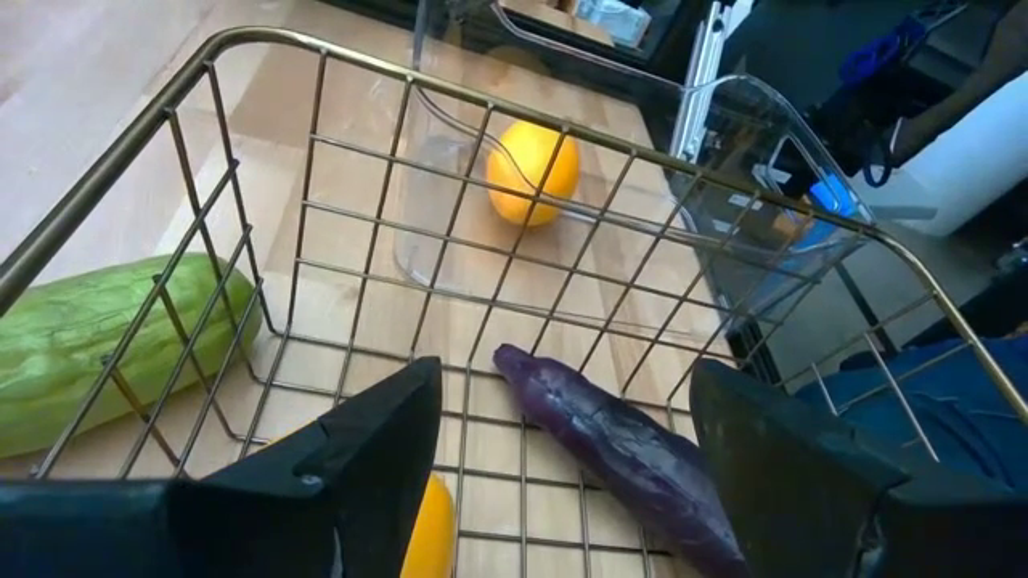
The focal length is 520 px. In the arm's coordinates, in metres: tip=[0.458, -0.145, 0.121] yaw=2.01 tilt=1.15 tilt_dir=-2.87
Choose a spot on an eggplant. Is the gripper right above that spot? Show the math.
Eggplant: at (619, 437)
Going straight down, the gripper lands at: (430, 564)
Offset right in the picture: about 0.073 m
Offset up in the picture: about 0.052 m
Picture right, in the arm's axes = (cos(yaw), sin(yaw)) = (cos(2.01), sin(2.01)) = (-0.425, 0.905)
Picture up, in the arm's axes = (-sin(yaw), cos(yaw)) = (-0.905, -0.425)
Move = offset right * picture right + offset up * picture up = 0.073 * (-0.425, 0.905) + 0.052 * (-0.905, -0.425) = (-0.078, 0.044) m
Goal = tip + move = (0.458, -0.145) + (-0.078, 0.044) = (0.380, -0.101) m
Length of the move = sqrt((-0.078)^2 + 0.044^2) = 0.090 m
Lined up (within 0.02 m)? 0.090 >= 0.02, so no
